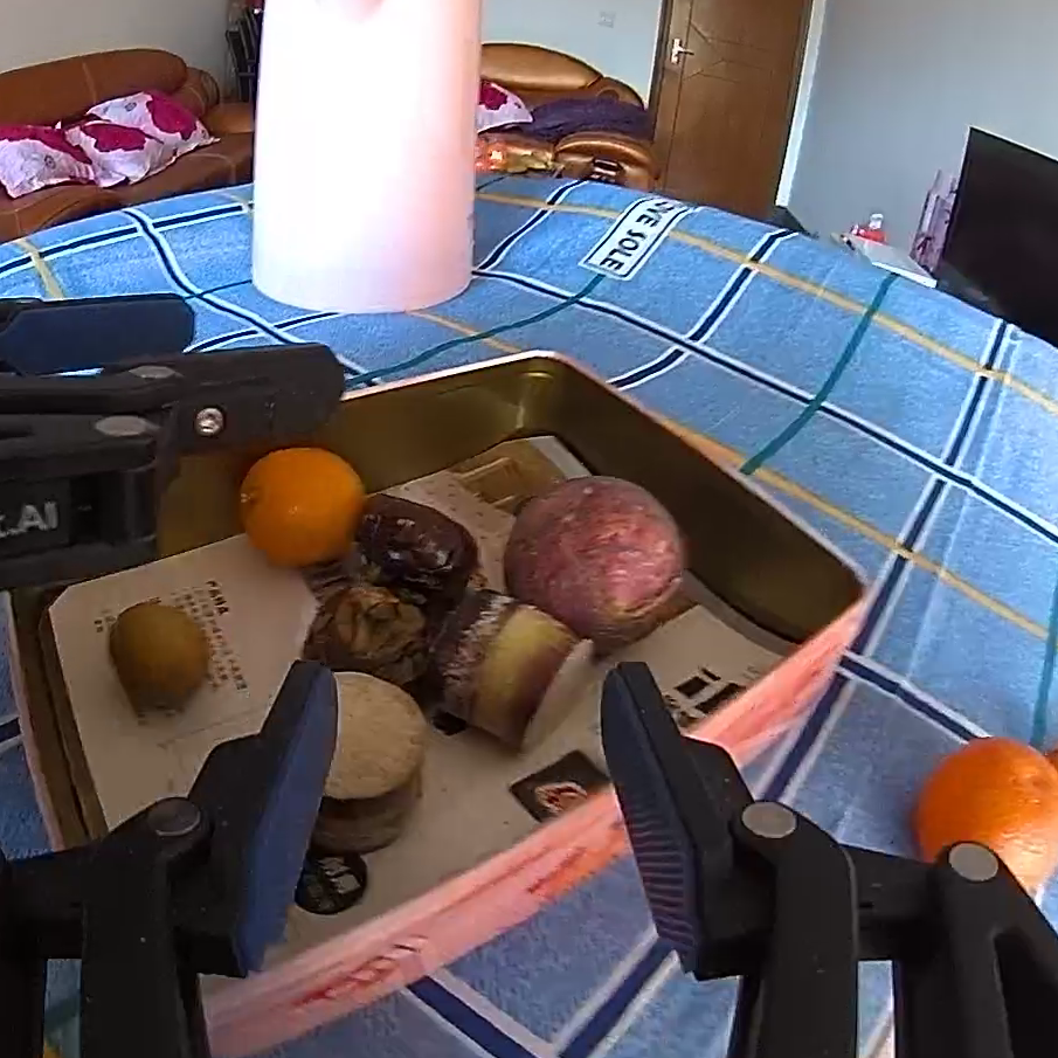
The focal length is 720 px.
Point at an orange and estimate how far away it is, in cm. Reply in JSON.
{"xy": [303, 498], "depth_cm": 20.8}
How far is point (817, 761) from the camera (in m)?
0.18
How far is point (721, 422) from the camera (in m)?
0.32
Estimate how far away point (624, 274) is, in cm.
41.7
